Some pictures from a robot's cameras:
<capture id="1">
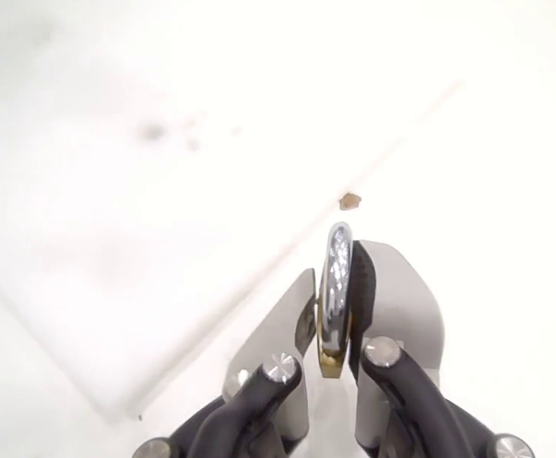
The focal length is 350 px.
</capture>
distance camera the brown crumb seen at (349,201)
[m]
0.200

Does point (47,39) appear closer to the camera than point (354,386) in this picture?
No.

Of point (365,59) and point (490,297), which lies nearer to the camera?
point (490,297)

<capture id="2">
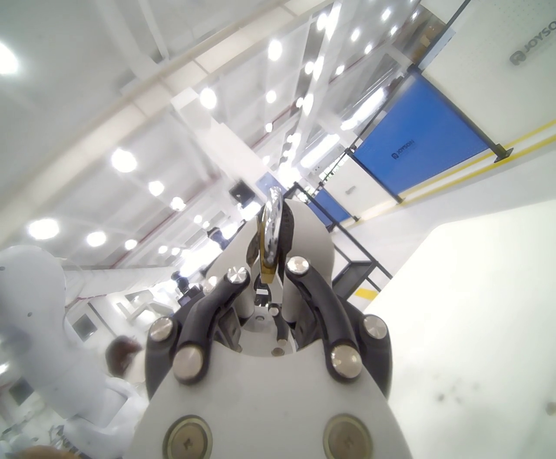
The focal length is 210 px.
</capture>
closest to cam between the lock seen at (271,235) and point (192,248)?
lock seen at (271,235)

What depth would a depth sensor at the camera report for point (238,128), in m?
4.219

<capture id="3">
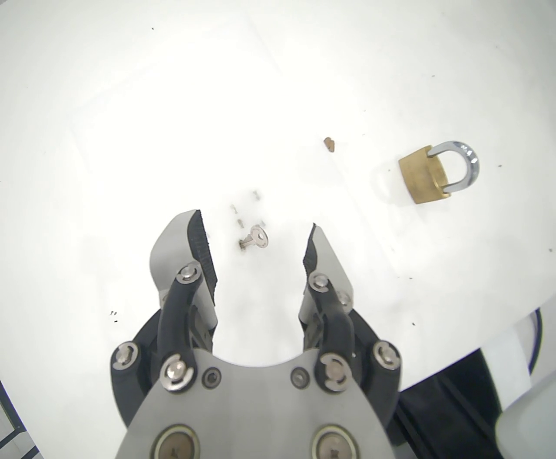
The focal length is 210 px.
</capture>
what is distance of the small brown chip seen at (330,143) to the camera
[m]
0.190

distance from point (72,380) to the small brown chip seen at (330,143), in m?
0.348

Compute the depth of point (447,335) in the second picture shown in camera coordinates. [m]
0.320

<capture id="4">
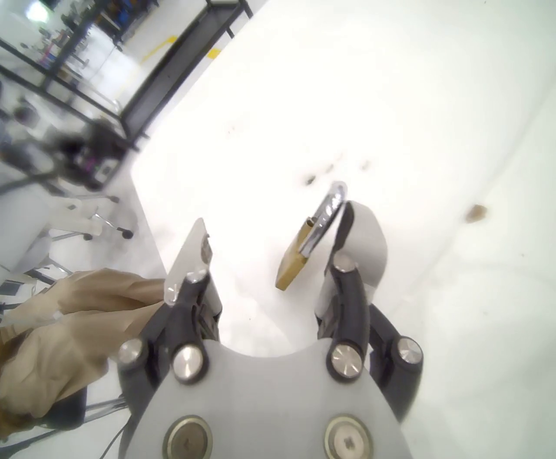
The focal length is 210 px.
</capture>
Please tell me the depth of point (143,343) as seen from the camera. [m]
0.064

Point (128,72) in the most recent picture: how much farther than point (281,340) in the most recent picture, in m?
2.349

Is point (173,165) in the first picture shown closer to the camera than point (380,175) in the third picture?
No.

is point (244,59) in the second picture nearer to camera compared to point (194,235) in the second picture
Yes.

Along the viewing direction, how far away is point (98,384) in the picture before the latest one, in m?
0.193

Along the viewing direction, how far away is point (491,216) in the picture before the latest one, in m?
0.191

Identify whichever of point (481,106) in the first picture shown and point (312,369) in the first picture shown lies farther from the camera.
point (481,106) in the first picture shown

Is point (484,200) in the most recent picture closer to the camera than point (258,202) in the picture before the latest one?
Yes.

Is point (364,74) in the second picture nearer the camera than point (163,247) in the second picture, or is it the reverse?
point (364,74) in the second picture

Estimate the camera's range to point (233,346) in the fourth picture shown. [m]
0.182

